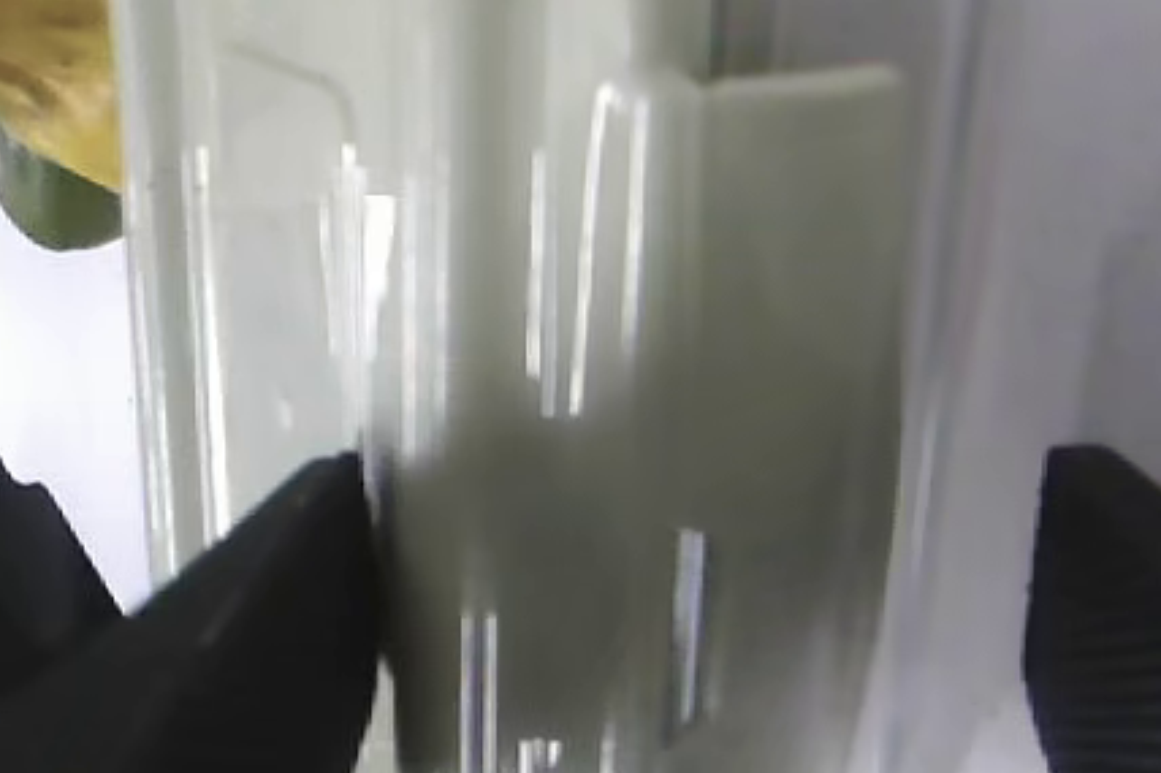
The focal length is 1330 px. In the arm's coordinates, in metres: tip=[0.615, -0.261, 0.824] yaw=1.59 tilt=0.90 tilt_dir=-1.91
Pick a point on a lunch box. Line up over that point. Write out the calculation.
Lunch box: at (522, 340)
Where the gripper would land: (704, 541)
Error right in the image ≈ 0.012 m (measured in the arm's xy plane; from this camera angle, the point appears left of the landing spot)
Error up in the image ≈ 0.025 m
Image right, in the arm's axes = (cos(yaw), sin(yaw)) = (cos(1.59), sin(1.59)) = (-0.019, 1.000)
Image up, in the arm's axes = (-sin(yaw), cos(yaw)) = (-1.000, -0.019)
Move = error right × image right + error up × image up = 0.012 × (-0.019, 1.000) + 0.025 × (-1.000, -0.019) = (-0.025, 0.012) m
New position = tip + move = (0.615, -0.261) + (-0.025, 0.012) = (0.590, -0.249) m
Distance to move = √((-0.025)² + 0.012²) = 0.028 m
Lined up before moving (within 0.02 m)? 0.028 ≥ 0.02, so no
